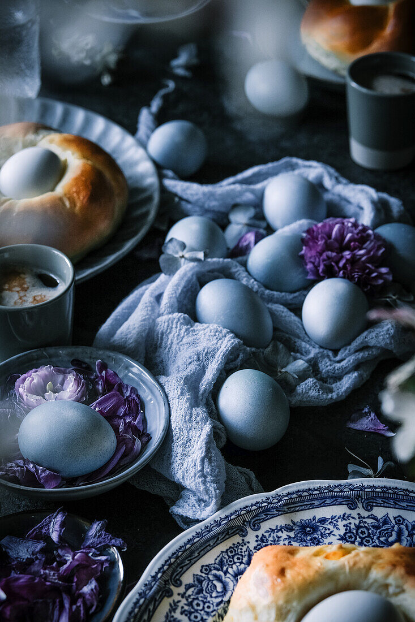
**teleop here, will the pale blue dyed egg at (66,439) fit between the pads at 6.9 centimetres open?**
Yes.

